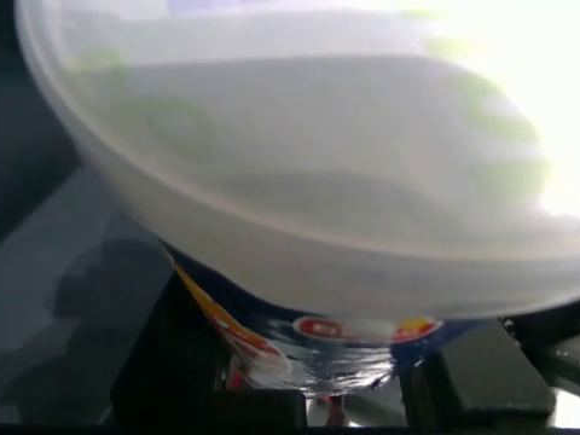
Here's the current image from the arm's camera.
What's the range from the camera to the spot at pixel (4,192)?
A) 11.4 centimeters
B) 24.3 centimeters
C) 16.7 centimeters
B) 24.3 centimeters
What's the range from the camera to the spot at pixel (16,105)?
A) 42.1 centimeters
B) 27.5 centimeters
B) 27.5 centimeters
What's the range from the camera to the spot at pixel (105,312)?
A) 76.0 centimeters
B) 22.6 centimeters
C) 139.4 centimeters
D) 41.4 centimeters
B) 22.6 centimeters
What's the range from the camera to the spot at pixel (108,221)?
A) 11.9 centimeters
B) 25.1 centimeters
B) 25.1 centimeters
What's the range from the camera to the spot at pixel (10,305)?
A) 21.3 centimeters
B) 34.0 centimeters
A) 21.3 centimeters
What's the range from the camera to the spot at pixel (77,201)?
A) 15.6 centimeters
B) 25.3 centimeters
B) 25.3 centimeters
